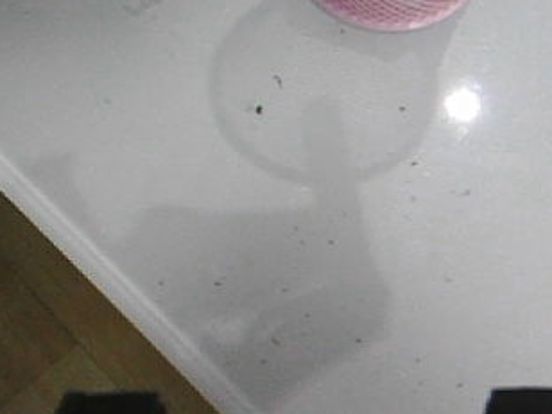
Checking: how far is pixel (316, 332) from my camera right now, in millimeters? 317 mm
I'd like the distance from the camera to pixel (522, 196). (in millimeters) 341 mm
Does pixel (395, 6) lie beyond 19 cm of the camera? Yep
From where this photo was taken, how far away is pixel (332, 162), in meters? 0.347 m
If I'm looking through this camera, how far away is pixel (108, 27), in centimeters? 37.1 cm
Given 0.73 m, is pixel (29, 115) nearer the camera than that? Yep
